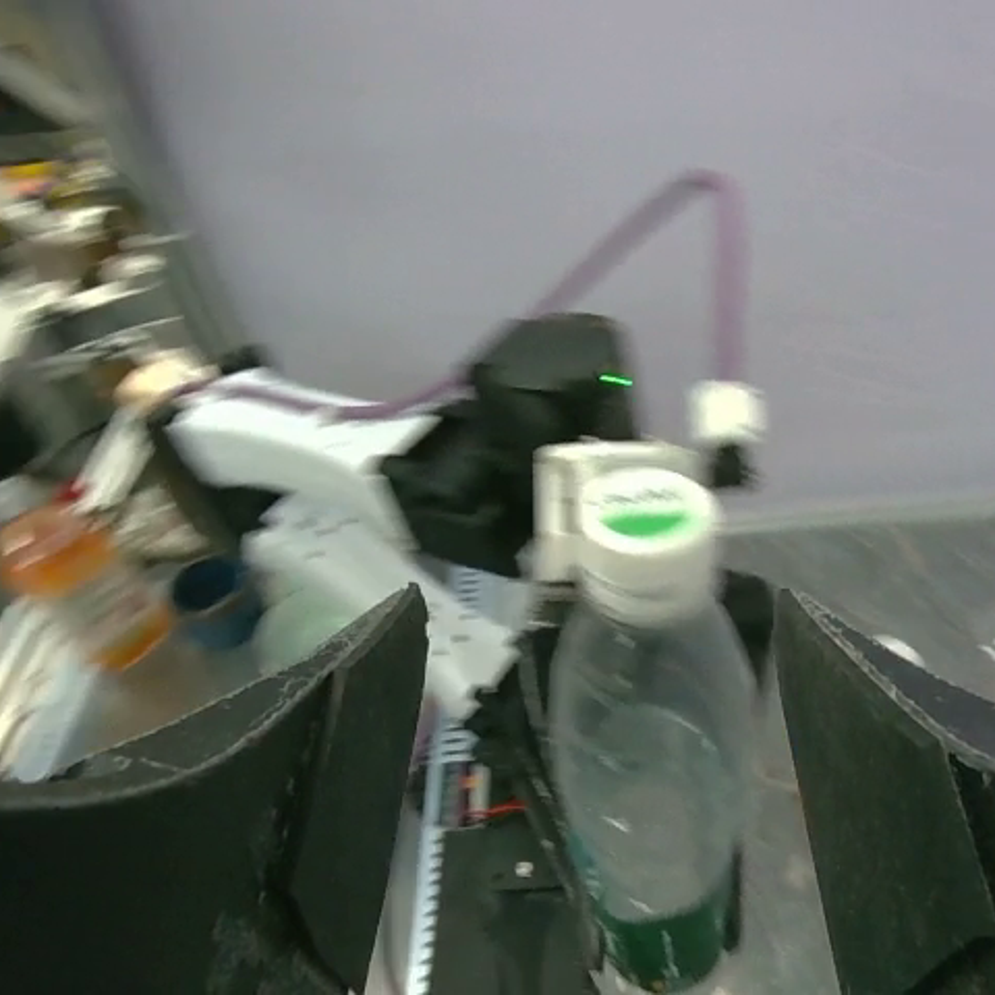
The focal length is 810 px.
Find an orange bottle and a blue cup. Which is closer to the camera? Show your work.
Orange bottle: at (57, 558), depth ≈ 67.2 cm
Blue cup: at (216, 602), depth ≈ 78.3 cm
Comparison: 67.2 < 78.3
Closer: orange bottle
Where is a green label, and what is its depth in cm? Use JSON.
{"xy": [668, 954], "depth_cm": 25.3}
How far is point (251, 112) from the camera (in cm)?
59.9
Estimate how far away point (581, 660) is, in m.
0.213
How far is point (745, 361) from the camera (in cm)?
77.8
